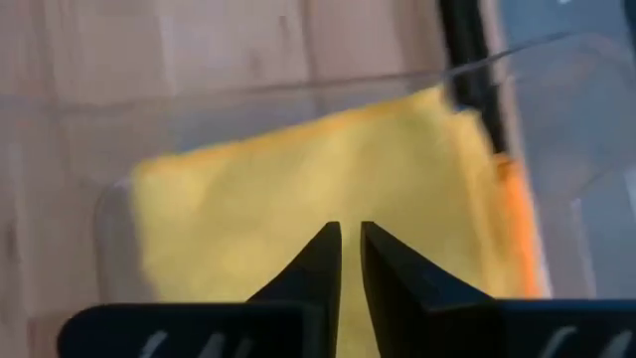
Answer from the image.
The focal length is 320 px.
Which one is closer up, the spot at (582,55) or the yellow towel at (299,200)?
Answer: the yellow towel at (299,200)
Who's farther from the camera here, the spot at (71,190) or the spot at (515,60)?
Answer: the spot at (515,60)
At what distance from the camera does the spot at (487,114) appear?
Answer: 0.211 metres
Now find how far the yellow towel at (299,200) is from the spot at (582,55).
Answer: 0.230 metres
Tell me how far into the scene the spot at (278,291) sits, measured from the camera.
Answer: 0.061 metres
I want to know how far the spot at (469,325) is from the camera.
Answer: 0.042 metres
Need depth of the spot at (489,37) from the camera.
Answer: 0.221 metres
